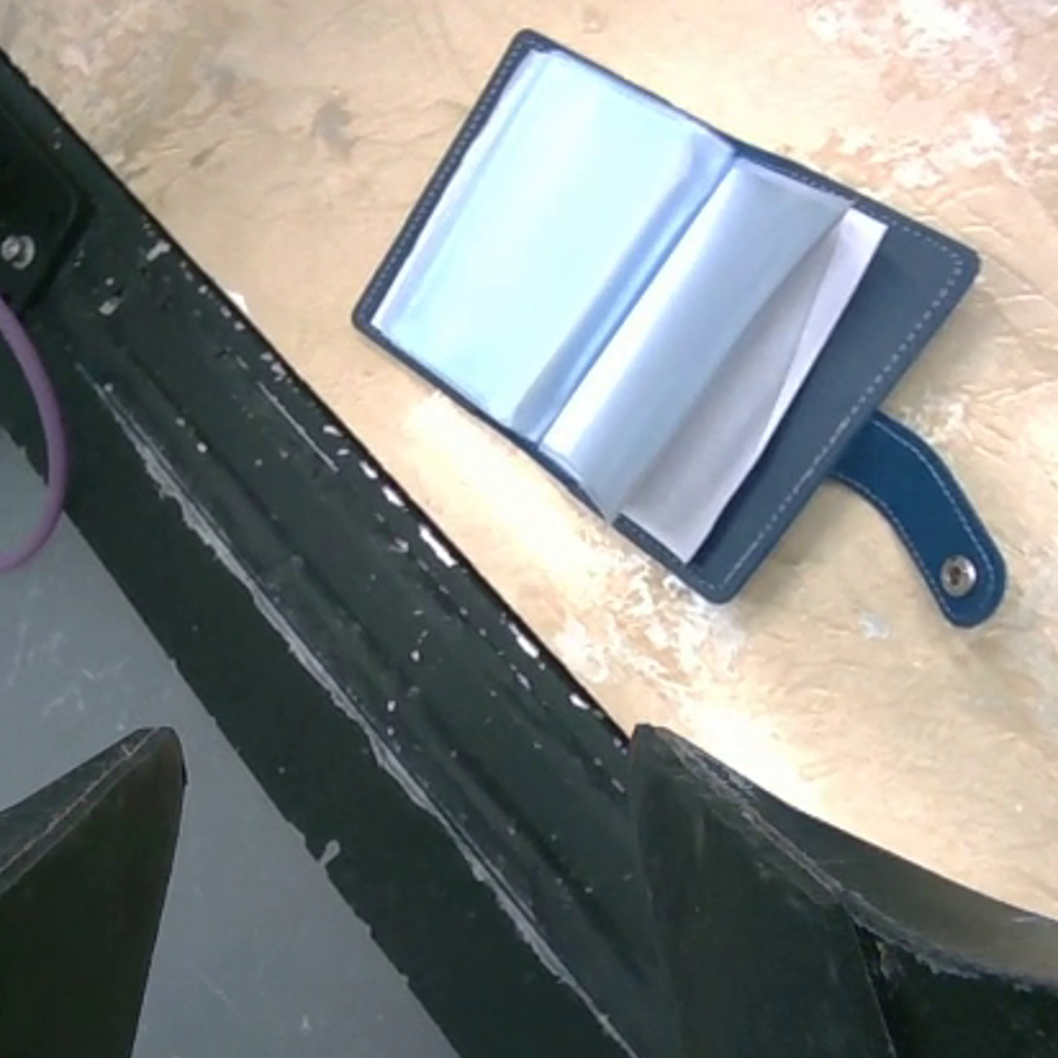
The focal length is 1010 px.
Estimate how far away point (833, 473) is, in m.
0.26
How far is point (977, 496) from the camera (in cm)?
25.0
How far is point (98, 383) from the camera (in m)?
0.40
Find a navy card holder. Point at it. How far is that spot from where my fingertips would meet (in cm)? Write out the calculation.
Where the fingertips would meet: pixel (398, 751), depth ≈ 14.9 cm
Navy card holder: pixel (676, 312), depth ≈ 27.1 cm
Forward = object depth − fingertip depth = 27.1 − 14.9 = 12.2 cm
Right of the fingertips ≈ 7.4 cm
Down from the fingertips ≈ -10.3 cm
Total distance = √(forward² + right² + down²) = √(12.2² + 7.4² + (-10.3)²) = 17.6 cm
